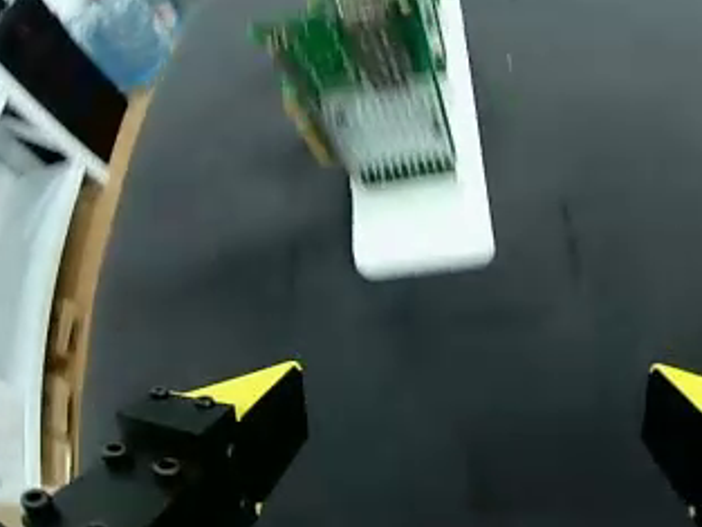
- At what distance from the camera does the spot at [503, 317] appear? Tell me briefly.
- It's roughly 237 mm from the lens.
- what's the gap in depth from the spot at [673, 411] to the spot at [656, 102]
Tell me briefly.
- Estimated 162 mm.
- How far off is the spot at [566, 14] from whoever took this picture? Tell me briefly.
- 299 mm from the camera.
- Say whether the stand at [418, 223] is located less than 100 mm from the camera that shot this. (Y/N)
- N
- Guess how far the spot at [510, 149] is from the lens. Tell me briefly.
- Its depth is about 272 mm.
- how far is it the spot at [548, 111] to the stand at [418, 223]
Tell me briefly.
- Best guess: 115 mm.
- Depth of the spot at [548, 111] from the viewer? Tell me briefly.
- Maybe 273 mm.
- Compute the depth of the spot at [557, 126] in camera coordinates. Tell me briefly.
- Depth: 267 mm.
